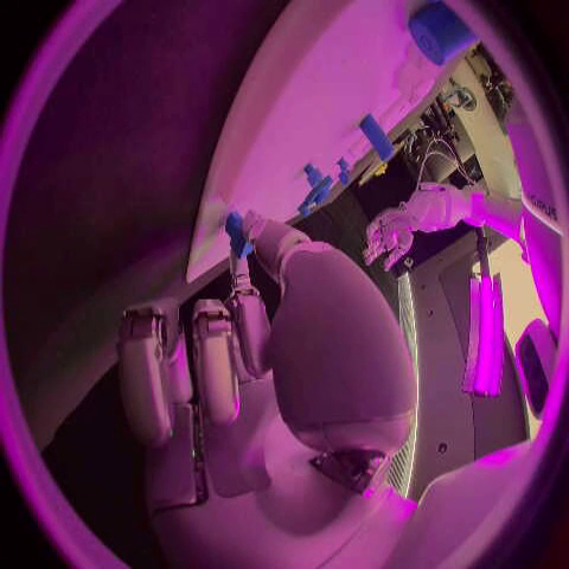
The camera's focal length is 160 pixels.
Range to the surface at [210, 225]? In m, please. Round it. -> 0.11 m
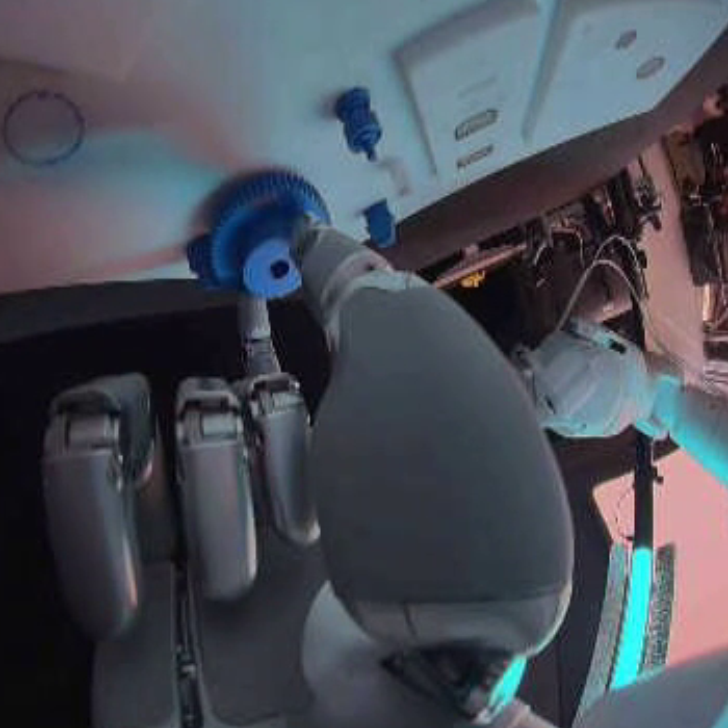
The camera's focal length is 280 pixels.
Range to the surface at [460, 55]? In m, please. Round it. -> 0.07 m
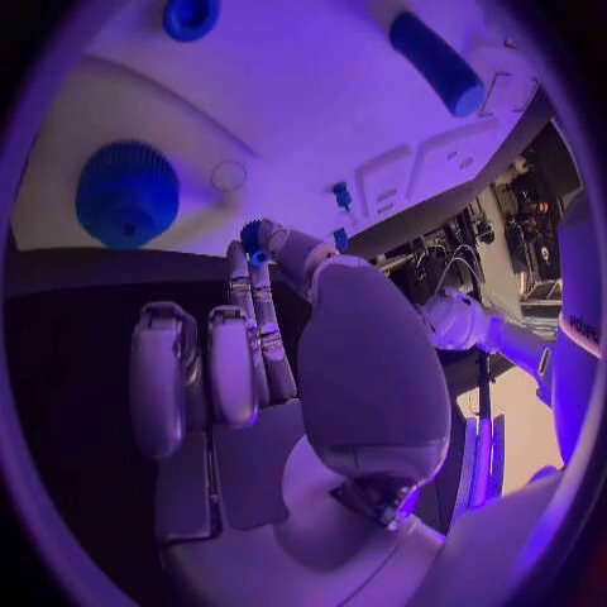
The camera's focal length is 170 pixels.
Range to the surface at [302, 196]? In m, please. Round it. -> 0.15 m
